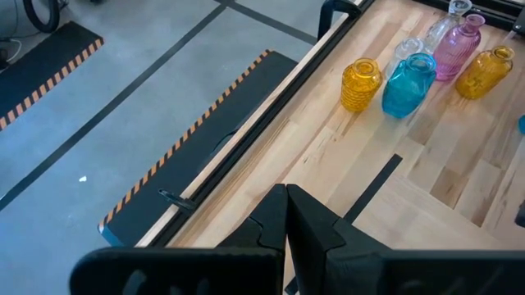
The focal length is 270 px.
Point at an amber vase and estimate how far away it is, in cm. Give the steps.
Location: (489, 68)
Edge pixels: (474, 60), (497, 83)
Apparent size = sqrt((497 - 474)^2 + (83 - 60)^2) = 33 px
Real size: about 6.0 cm
Depth = focal length * real size / apparent size = 270 * 6.0 / 33 = 49.1 cm
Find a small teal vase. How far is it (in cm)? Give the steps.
Location: (408, 83)
Edge pixels: (392, 115), (425, 53)
Apparent size = sqrt((425 - 392)^2 + (115 - 53)^2) = 70 px
Real size: about 12.5 cm
Depth = focal length * real size / apparent size = 270 * 12.5 / 70 = 48.2 cm
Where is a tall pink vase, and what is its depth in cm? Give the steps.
Location: (462, 39)
Edge pixels: (444, 37), (470, 55)
Apparent size = sqrt((470 - 444)^2 + (55 - 37)^2) = 32 px
Real size: about 6.1 cm
Depth = focal length * real size / apparent size = 270 * 6.1 / 32 = 51.5 cm
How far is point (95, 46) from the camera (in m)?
2.049
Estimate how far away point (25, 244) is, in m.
1.407
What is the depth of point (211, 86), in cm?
174.9
